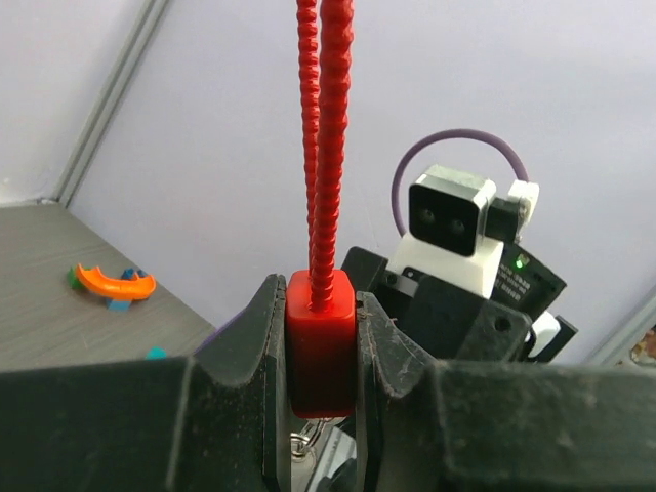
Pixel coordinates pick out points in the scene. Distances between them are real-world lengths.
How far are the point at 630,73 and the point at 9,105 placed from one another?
99.3 centimetres

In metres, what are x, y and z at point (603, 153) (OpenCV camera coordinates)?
(0.450, -0.152, 0.708)

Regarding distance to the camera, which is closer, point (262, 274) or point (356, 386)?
point (356, 386)

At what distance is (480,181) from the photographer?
239mm

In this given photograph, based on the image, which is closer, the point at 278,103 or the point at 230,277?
the point at 278,103

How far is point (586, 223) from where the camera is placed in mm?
729

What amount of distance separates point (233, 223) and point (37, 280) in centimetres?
33.6

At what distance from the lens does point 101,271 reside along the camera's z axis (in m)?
0.808

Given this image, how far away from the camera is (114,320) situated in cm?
71.9

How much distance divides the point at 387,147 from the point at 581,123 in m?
0.318

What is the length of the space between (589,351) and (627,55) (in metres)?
0.489

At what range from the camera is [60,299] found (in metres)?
0.690

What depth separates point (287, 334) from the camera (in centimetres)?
11.3

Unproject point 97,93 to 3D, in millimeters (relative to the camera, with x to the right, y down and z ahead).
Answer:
(-446, -295, 864)

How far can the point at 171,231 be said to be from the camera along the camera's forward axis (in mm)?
906

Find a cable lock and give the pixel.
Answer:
[320, 343]

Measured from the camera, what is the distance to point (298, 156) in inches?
32.49

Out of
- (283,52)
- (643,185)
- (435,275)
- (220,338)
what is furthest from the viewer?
(283,52)
